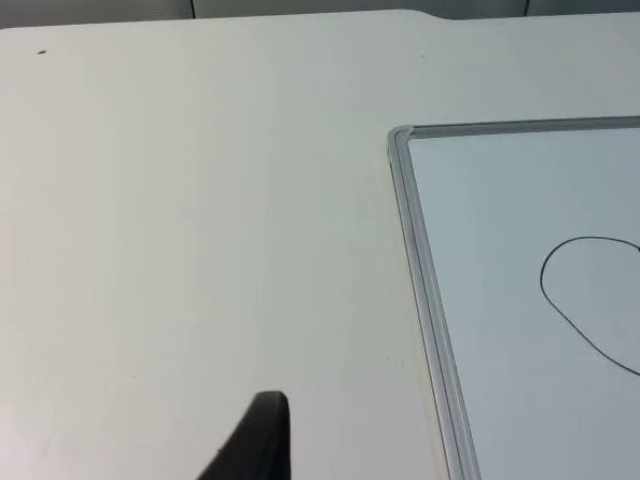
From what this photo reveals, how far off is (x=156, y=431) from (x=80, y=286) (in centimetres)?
13.7

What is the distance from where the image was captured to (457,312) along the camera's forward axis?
0.461 meters

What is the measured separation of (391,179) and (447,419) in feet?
0.732

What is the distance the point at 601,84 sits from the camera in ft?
2.134

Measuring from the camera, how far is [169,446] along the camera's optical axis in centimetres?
40.5

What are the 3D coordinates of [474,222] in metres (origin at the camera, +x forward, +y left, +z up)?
(0.519, -0.121, 0.014)

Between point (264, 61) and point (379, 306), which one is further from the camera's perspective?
point (264, 61)

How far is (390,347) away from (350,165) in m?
0.189

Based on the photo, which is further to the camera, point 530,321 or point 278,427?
point 530,321

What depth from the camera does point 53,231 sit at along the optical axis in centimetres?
52.6

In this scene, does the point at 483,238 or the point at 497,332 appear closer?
the point at 497,332

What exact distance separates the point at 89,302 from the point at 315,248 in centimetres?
17.0

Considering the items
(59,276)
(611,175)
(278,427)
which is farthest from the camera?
(611,175)

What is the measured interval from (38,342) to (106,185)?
15.7 centimetres

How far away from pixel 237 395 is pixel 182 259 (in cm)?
12.6

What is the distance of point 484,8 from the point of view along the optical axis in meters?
0.805

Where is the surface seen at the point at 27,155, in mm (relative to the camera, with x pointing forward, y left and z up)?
(590, 259, 75)

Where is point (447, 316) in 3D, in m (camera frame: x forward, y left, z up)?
(0.459, -0.089, -0.054)

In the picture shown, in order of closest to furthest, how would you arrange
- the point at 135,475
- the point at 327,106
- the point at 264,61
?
the point at 135,475 → the point at 327,106 → the point at 264,61

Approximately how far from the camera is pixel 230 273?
0.494 meters

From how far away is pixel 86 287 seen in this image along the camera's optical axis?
19.19 inches

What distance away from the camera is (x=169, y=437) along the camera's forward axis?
0.409 meters

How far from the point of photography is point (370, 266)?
1.628 ft
